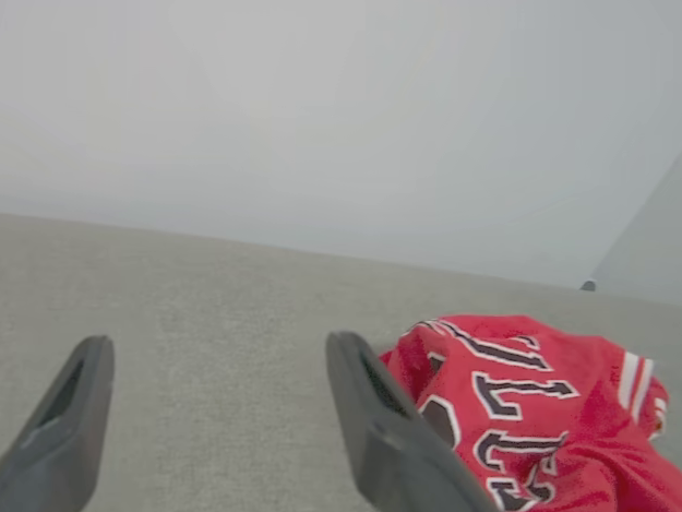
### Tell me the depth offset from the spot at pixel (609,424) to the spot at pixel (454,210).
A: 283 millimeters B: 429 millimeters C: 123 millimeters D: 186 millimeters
B

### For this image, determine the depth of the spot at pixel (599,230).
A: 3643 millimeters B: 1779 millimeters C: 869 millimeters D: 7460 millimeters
C

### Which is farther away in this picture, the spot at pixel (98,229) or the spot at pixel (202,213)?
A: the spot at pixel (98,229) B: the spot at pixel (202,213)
B

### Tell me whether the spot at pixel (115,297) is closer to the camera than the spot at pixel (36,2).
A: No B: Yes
B

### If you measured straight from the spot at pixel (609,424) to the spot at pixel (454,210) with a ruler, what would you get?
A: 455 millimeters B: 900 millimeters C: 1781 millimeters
A

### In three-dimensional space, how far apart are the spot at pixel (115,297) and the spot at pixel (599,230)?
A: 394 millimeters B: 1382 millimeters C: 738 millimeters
C

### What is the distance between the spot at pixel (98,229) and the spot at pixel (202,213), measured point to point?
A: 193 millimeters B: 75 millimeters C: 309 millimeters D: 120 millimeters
A

